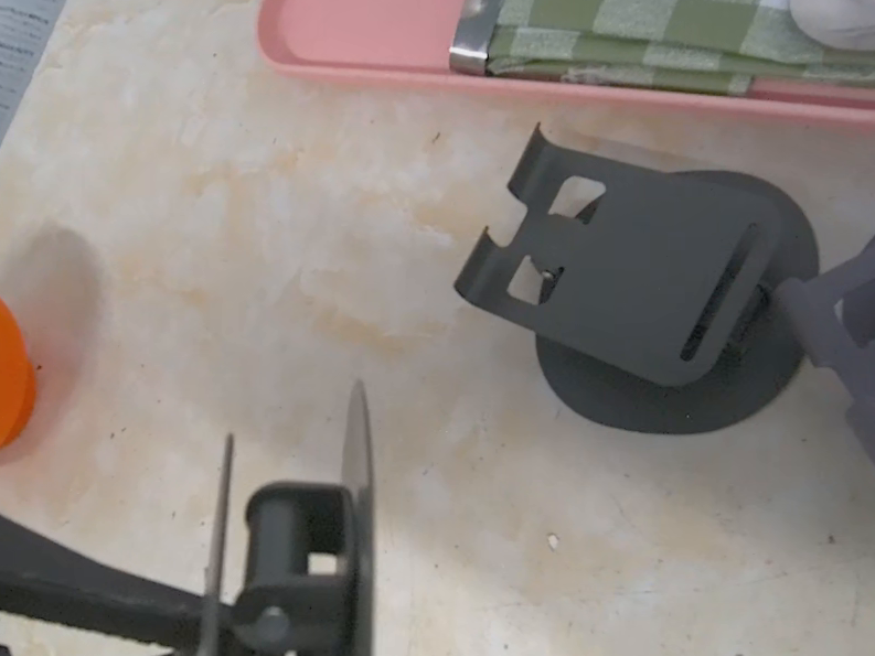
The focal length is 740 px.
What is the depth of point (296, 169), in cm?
33.6
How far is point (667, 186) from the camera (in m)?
0.229
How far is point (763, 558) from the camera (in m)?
0.208
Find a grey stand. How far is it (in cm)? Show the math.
Location: (665, 344)
Endpoints: (469, 256), (780, 322)
Size in the image = √((780 - 469)² + (322 - 256)²) = 318 px
Actual size ≈ 9.8 cm
Depth = focal length · actual size / size in the image = 740 · 9.8 / 318 = 22.8 cm
